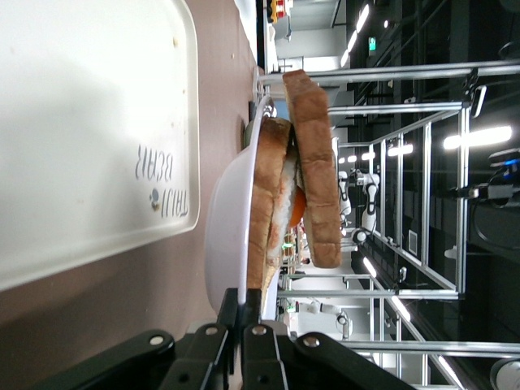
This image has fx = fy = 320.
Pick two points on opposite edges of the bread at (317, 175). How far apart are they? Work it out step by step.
Physical size ≈ 12.0 cm
Edge pixels: (302, 70), (331, 267)
Size in the image = √((331 - 302)² + (267 - 70)²) = 199 px
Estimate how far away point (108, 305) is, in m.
0.22
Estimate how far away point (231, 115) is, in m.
0.70
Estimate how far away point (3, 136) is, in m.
0.14
